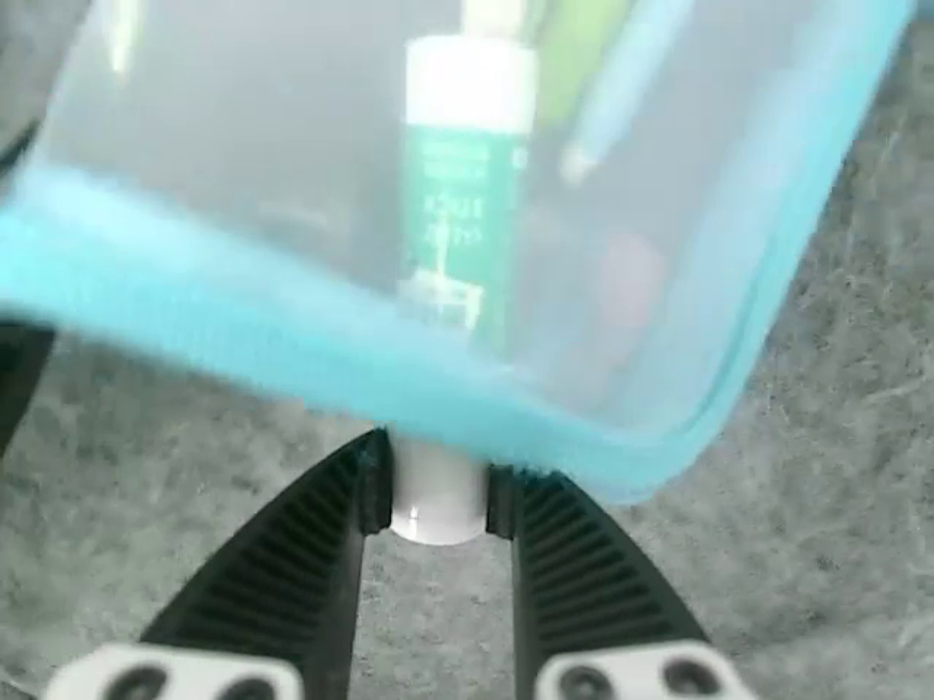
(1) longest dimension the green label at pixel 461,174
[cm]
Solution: 3.1
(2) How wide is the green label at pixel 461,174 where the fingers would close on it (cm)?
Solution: 1.8
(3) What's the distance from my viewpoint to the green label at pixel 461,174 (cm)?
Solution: 9.8
